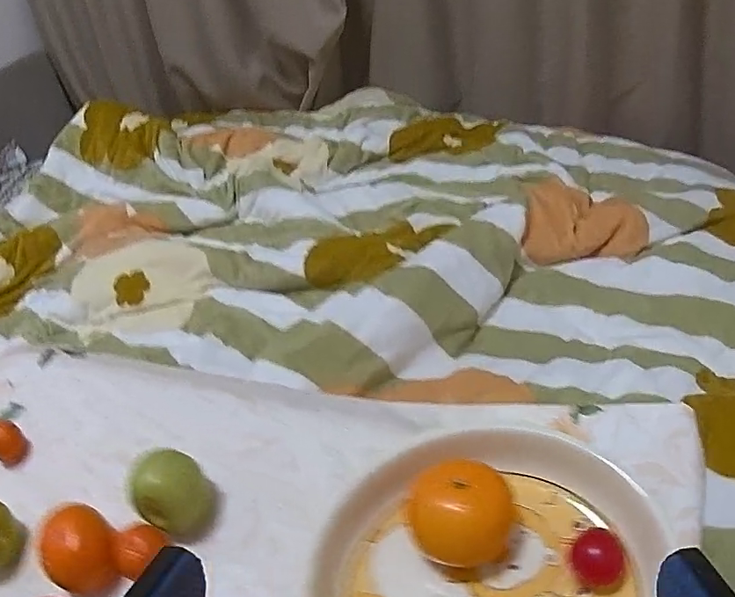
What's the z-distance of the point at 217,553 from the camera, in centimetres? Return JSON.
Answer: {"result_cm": 29.6}
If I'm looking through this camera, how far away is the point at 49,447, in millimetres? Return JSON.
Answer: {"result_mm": 385}
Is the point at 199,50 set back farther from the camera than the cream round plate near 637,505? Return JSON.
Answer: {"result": true}
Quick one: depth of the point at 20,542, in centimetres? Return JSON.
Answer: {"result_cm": 31.3}
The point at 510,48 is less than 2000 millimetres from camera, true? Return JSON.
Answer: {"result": true}
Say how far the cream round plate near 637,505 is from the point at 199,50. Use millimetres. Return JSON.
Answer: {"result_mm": 1458}
